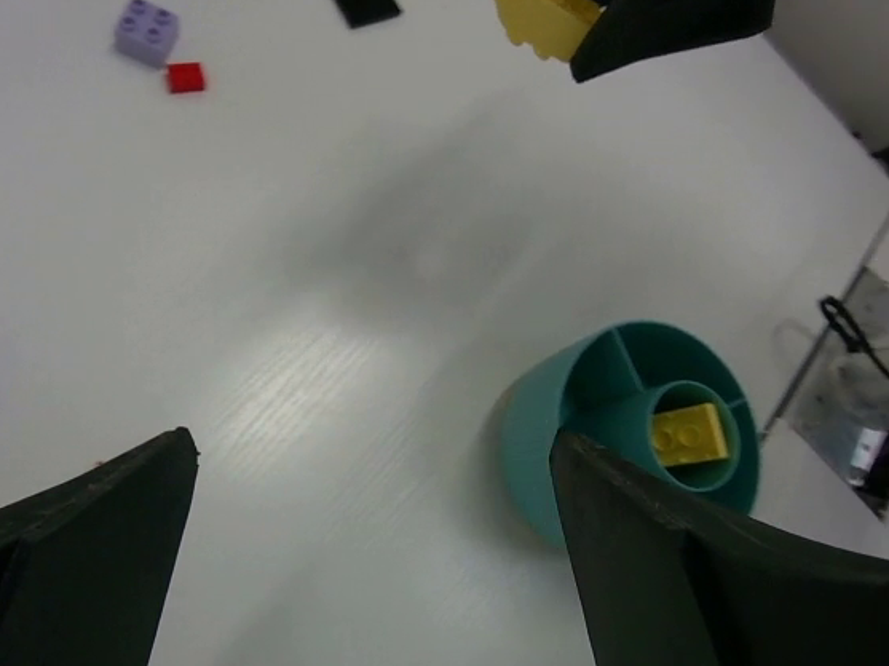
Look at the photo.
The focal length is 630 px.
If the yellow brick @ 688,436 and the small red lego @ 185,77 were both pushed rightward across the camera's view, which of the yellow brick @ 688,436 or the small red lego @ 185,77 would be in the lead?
the yellow brick

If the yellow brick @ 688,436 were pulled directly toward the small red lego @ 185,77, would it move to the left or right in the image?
left

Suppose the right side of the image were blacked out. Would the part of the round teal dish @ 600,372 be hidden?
yes

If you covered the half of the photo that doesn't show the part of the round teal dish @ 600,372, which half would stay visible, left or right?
right

